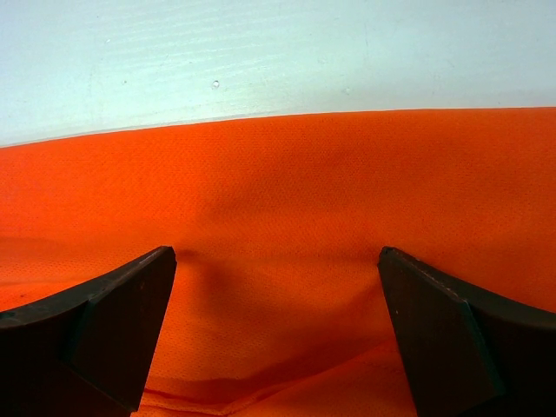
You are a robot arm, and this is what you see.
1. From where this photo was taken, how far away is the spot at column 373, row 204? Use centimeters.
14.4 cm
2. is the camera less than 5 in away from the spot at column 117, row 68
No
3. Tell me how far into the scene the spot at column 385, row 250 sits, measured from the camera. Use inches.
5.6 in
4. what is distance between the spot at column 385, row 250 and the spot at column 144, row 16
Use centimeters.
17.6 cm
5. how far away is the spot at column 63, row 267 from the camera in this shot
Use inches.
7.0 in
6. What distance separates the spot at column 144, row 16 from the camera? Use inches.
7.4 in
